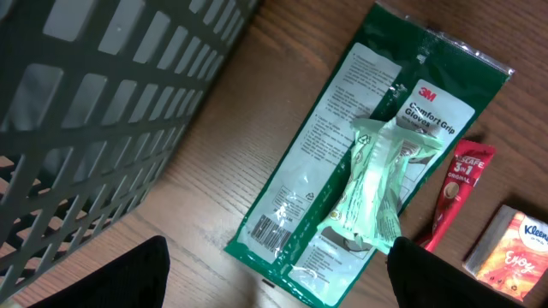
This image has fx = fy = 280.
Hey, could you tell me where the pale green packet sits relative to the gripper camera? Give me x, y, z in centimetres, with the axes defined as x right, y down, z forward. (7.6, 5.6, 24.4)
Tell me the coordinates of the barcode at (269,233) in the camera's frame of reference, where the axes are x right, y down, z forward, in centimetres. (-0.7, 8.4, 29.5)
